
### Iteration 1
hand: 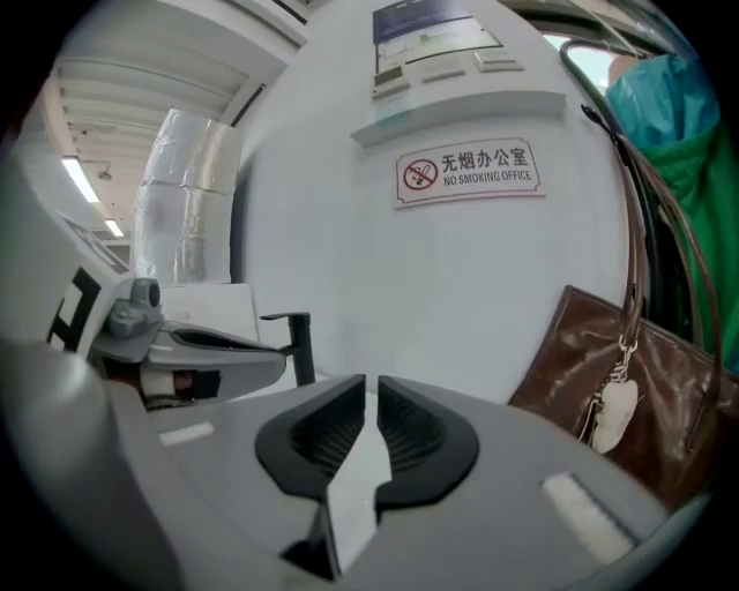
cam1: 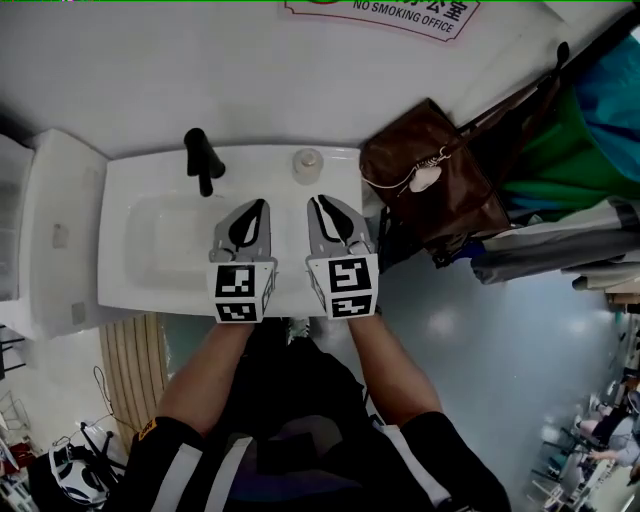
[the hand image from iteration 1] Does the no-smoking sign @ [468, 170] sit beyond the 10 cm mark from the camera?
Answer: yes

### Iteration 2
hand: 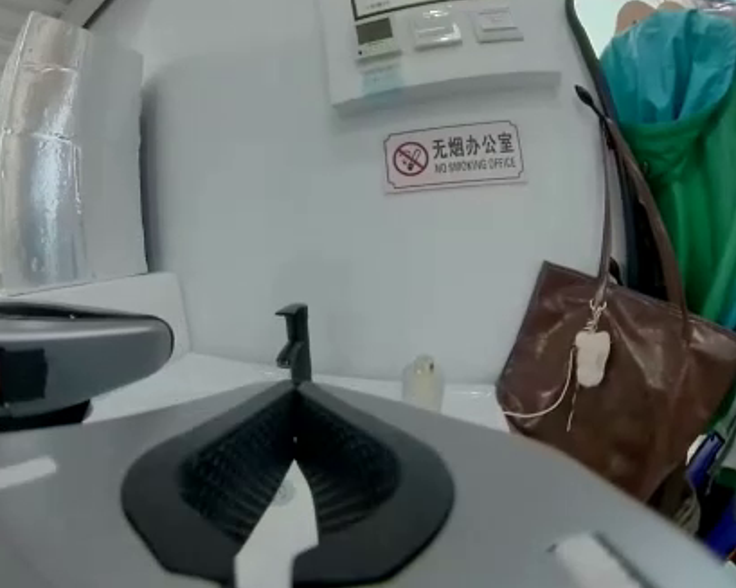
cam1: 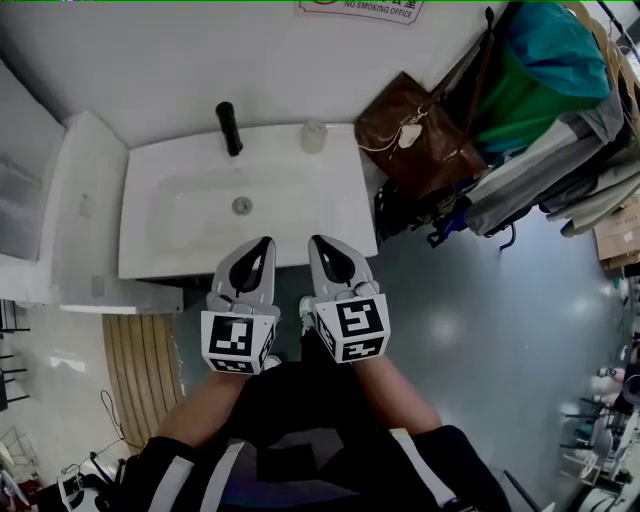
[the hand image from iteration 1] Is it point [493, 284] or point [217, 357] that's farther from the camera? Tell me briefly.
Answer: That's point [493, 284].
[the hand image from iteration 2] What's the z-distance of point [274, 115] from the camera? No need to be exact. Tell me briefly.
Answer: It's 48 cm away.
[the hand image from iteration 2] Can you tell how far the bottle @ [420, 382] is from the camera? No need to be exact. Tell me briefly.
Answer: The depth is 44 cm.
